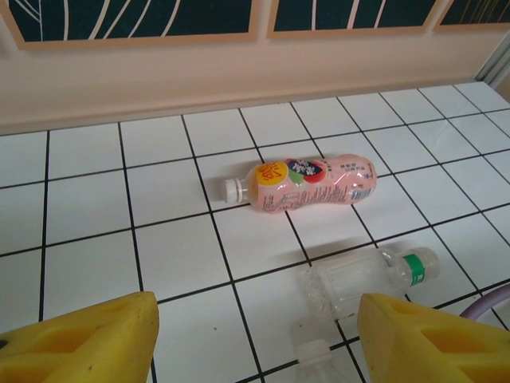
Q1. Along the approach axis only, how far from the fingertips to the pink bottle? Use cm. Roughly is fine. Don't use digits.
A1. twenty-nine centimetres

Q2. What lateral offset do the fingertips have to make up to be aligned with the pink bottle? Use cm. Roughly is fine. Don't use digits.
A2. right: seven centimetres

